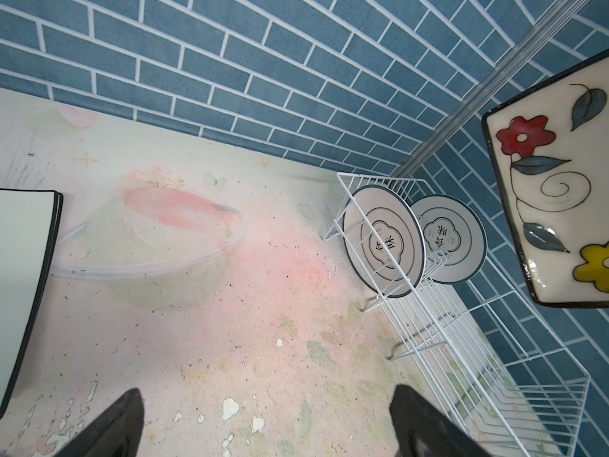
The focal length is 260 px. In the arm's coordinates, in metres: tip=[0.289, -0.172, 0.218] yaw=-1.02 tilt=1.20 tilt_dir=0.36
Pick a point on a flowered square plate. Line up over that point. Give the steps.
Flowered square plate: pixel (564, 134)
Spot straight below the gripper: (164, 447)
Offset right in the picture ≈ 0.288 m
Offset up in the picture ≈ 0.229 m
Picture right, in the arm's axes = (cos(yaw), sin(yaw)) = (cos(-1.02), sin(-1.02)) = (0.523, -0.852)
Picture up, in the arm's axes = (-sin(yaw), cos(yaw)) = (0.852, 0.523)
Move = offset right × picture right + offset up × picture up = 0.288 × (0.523, -0.852) + 0.229 × (0.852, 0.523) = (0.346, -0.126) m
Target = tip + move = (0.289, -0.172) + (0.346, -0.126) = (0.635, -0.298) m
Distance to move = √(0.346² + (-0.126)²) = 0.368 m
Lined up before moving (within 0.02 m)? 0.368 ≥ 0.02, so no
